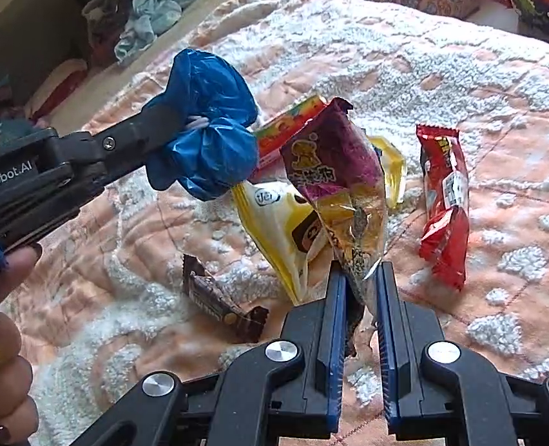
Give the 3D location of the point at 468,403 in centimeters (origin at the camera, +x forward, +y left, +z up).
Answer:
(6.2, -3.4, -3.5)

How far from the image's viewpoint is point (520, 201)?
7.10 inches

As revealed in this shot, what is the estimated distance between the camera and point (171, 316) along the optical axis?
26.6 centimetres

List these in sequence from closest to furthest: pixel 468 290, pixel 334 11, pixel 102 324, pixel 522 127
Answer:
1. pixel 468 290
2. pixel 522 127
3. pixel 102 324
4. pixel 334 11

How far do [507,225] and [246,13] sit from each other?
1.944ft

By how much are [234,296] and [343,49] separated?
0.811 feet

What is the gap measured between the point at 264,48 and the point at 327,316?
0.435 m

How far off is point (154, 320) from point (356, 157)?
21.3 centimetres

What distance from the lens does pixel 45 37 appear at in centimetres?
173.6

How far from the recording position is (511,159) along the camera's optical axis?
0.652 ft

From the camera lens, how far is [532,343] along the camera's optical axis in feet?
0.459

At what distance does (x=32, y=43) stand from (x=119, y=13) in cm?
88.7

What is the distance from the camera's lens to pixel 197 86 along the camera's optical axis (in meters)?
0.178

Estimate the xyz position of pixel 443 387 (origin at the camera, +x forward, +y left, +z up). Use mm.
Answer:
(72, -33, -35)

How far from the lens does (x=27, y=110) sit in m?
1.650

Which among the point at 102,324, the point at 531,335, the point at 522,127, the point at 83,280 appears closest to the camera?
the point at 531,335

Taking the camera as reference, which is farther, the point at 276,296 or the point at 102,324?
the point at 102,324

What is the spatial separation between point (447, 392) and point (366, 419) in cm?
10.1

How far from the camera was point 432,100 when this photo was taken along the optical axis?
26.2 cm

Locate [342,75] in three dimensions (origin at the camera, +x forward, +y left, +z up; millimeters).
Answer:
(320, -56, 126)

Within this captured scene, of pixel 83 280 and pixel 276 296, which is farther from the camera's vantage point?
pixel 83 280

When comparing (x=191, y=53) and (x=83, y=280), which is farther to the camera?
(x=83, y=280)

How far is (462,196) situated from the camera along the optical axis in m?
0.181
